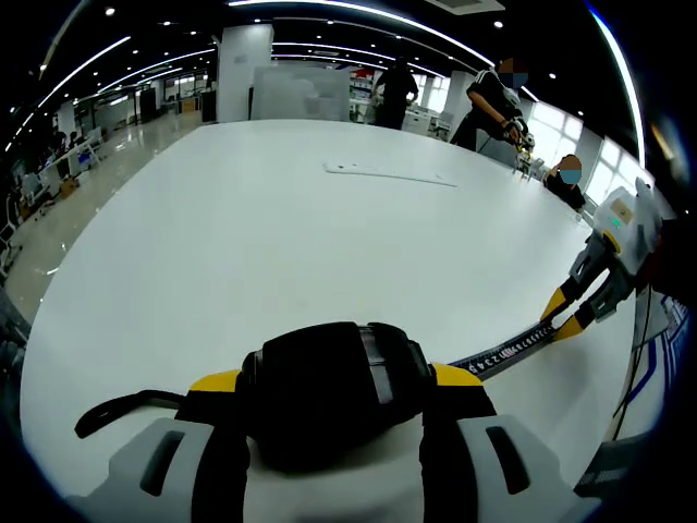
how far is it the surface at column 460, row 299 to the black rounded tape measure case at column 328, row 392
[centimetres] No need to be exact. ~20cm
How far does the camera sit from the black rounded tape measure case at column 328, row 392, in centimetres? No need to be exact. ~6cm
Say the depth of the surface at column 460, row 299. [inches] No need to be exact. ~9in
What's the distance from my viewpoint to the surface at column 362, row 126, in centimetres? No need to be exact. ~82cm
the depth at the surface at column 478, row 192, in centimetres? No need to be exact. ~49cm
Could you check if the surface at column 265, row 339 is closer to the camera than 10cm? No
